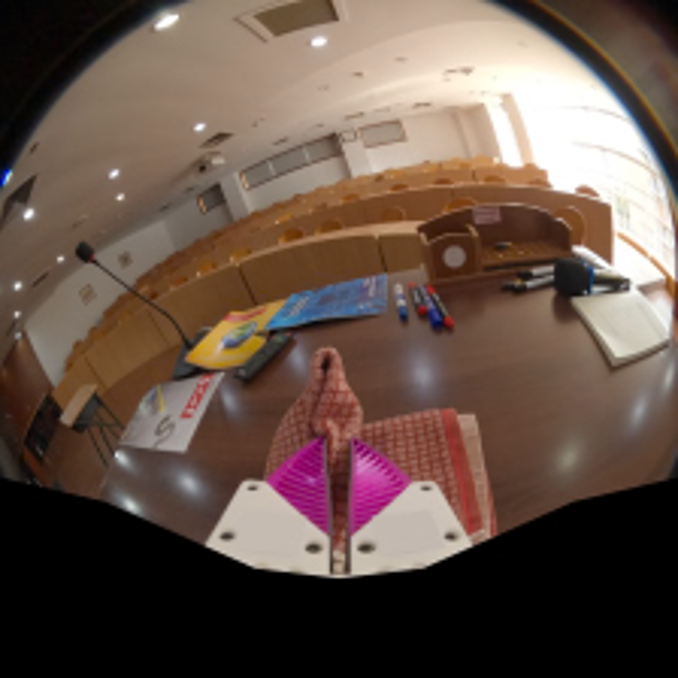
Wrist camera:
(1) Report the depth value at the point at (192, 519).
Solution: Estimated at 24.3 cm.
